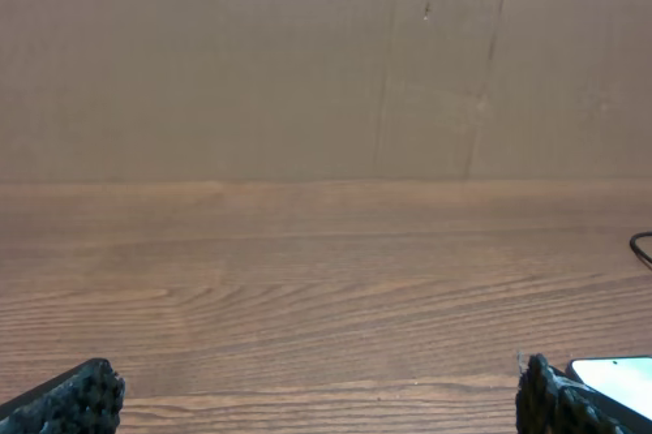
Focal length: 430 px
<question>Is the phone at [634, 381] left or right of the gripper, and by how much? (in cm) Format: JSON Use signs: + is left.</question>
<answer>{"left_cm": -22.7}</answer>
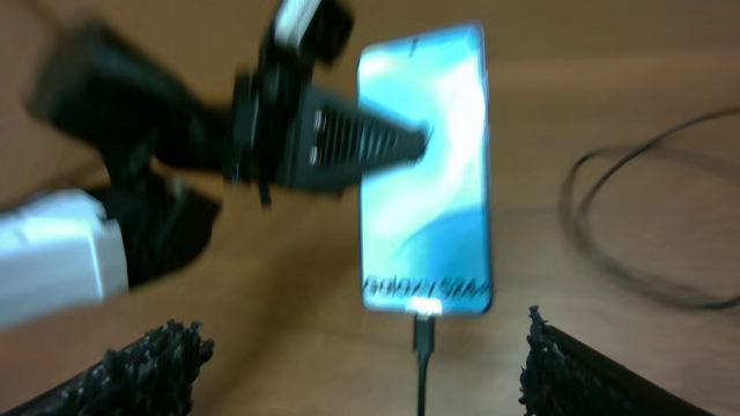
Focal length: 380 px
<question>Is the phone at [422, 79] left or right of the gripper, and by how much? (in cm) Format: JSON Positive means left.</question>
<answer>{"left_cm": -3.1}</answer>
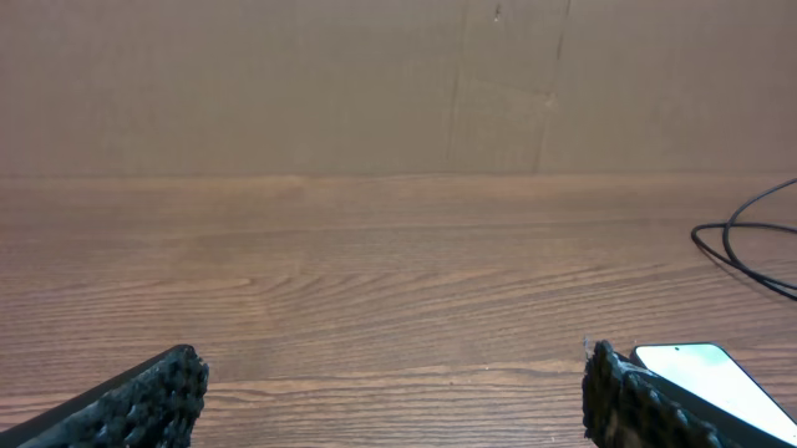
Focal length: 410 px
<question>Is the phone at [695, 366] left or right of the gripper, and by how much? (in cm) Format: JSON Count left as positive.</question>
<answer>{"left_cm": -22.7}</answer>
